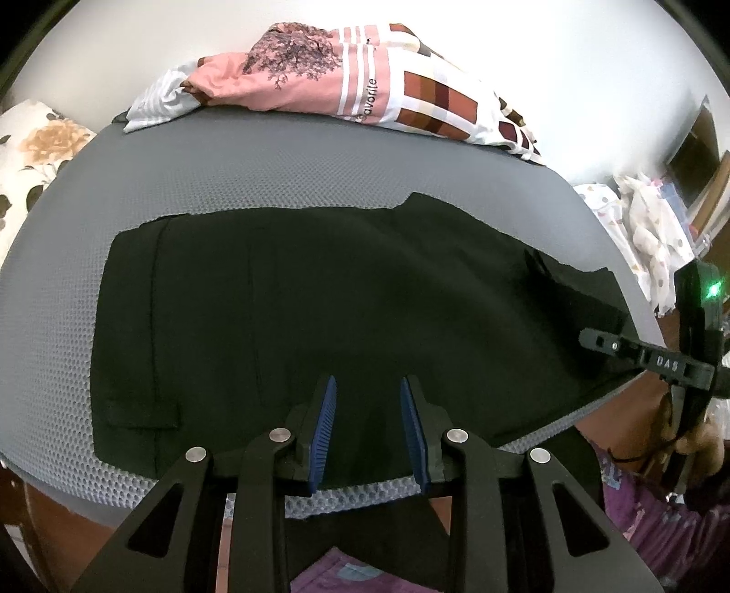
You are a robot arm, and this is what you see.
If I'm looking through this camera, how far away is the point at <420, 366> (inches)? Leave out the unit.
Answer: 6.9
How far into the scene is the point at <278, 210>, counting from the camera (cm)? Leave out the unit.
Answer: 18.8
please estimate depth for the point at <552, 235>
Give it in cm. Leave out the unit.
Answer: 37.1
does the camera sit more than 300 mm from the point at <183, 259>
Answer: no
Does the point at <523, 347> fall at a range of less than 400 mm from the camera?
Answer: yes
